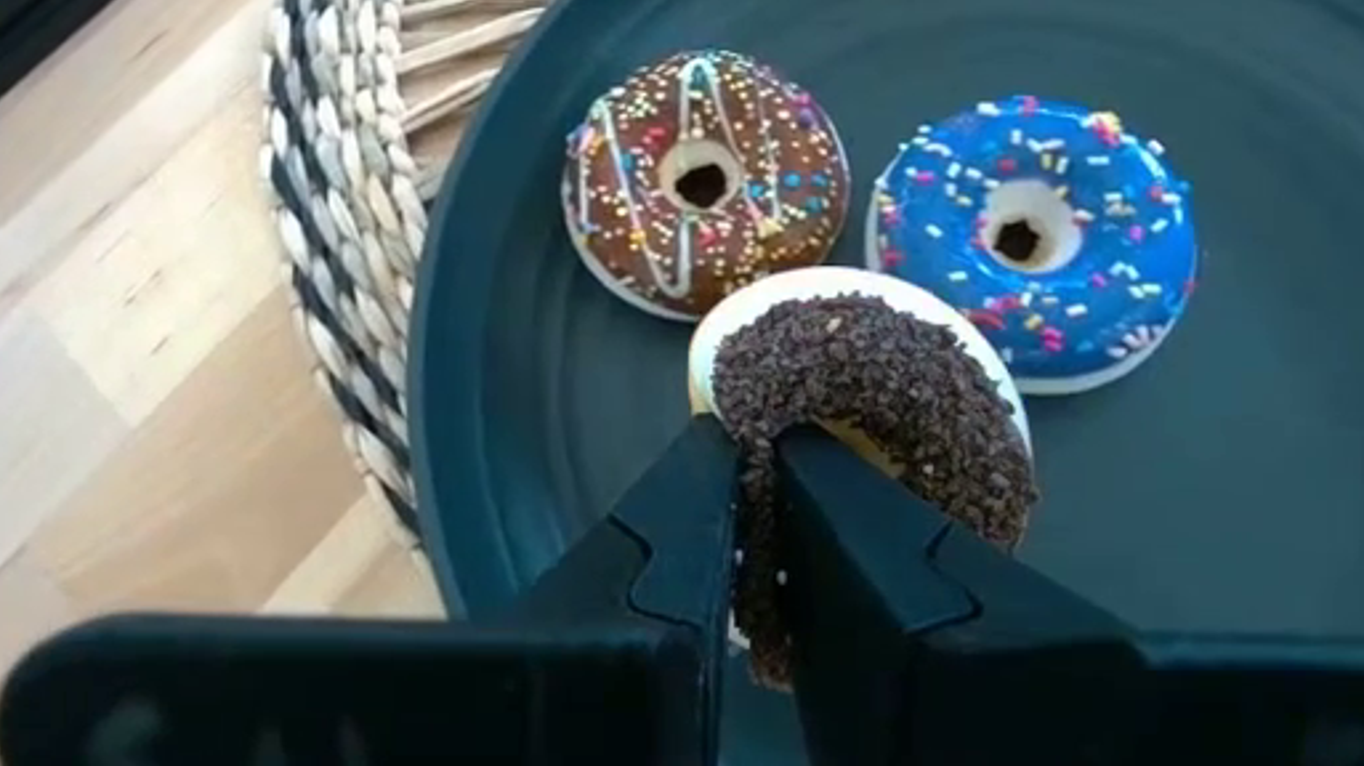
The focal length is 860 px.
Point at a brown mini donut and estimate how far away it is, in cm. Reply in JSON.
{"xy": [708, 160], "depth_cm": 14.9}
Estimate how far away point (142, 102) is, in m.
0.196
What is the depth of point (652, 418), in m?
0.144
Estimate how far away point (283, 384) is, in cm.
16.7
